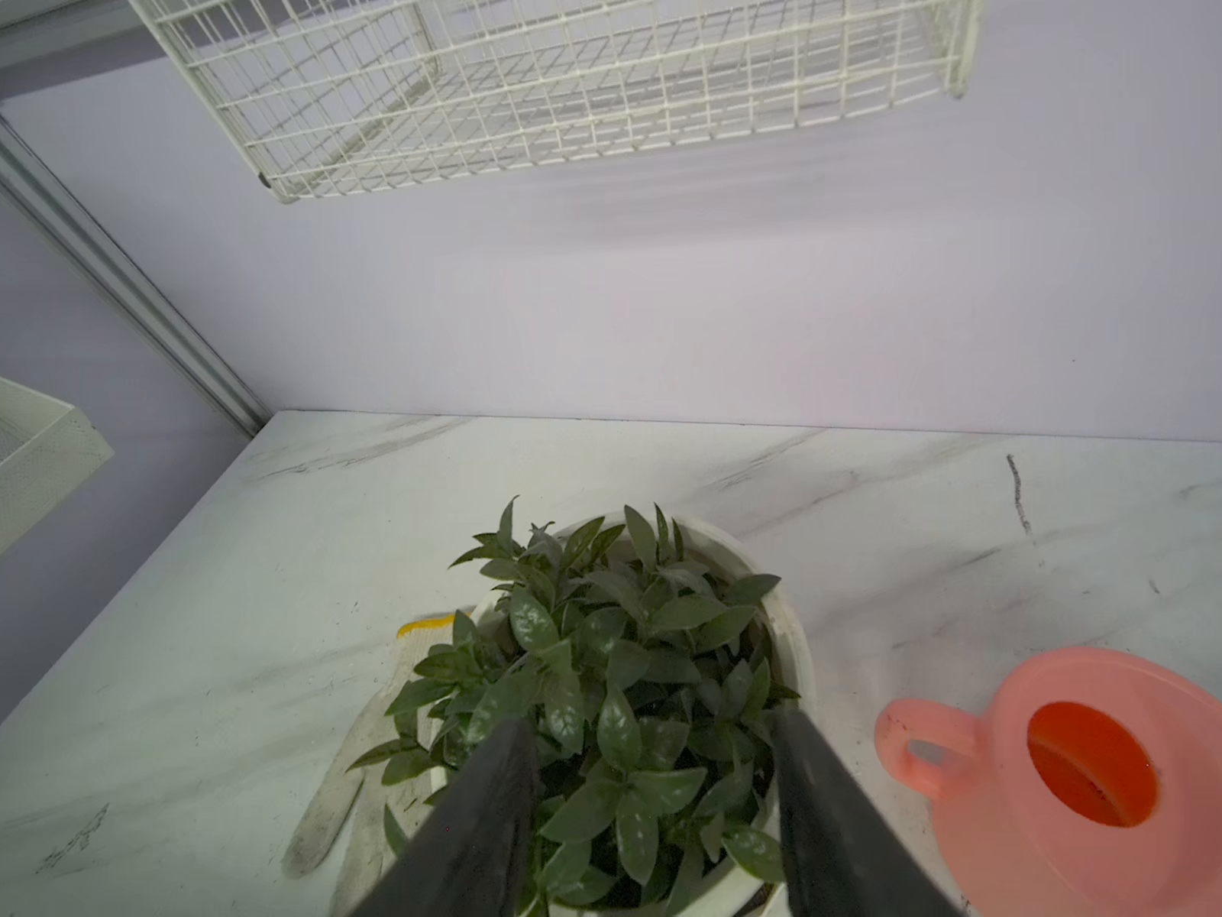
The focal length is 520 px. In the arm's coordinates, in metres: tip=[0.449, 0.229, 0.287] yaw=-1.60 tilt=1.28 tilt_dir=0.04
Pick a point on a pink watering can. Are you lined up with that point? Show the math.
Pink watering can: pixel (1110, 778)
Spot straight below the gripper: (714, 858)
Offset right in the image ≈ 0.151 m
Offset up in the image ≈ 0.024 m
Image right, in the arm's axes = (cos(yaw), sin(yaw)) = (cos(-1.60), sin(-1.60)) = (-0.029, -1.000)
Image up, in the arm's axes = (-sin(yaw), cos(yaw)) = (1.000, -0.029)
Move = offset right * image right + offset up * image up = 0.151 * (-0.029, -1.000) + 0.024 * (1.000, -0.029) = (0.020, -0.152) m
Goal = tip + move = (0.449, 0.229) + (0.020, -0.152) = (0.469, 0.077) m
Distance to move = sqrt(0.020^2 + (-0.152)^2) = 0.153 m
Lined up (within 0.02 m)? 0.153 >= 0.02, so no
